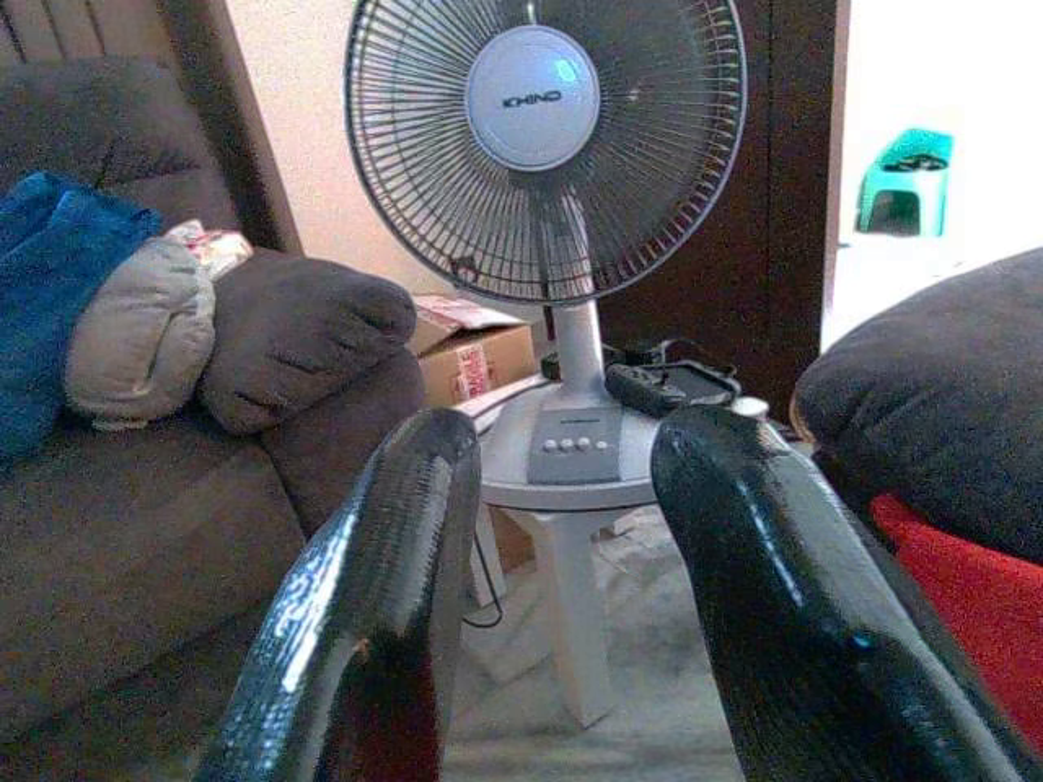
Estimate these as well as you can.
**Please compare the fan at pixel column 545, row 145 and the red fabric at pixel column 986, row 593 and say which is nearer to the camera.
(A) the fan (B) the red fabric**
B

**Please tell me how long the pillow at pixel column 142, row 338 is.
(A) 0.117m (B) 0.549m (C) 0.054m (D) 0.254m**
D

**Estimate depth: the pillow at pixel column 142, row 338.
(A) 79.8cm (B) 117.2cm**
A

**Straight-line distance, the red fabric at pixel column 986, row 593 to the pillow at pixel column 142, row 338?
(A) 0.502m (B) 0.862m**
B

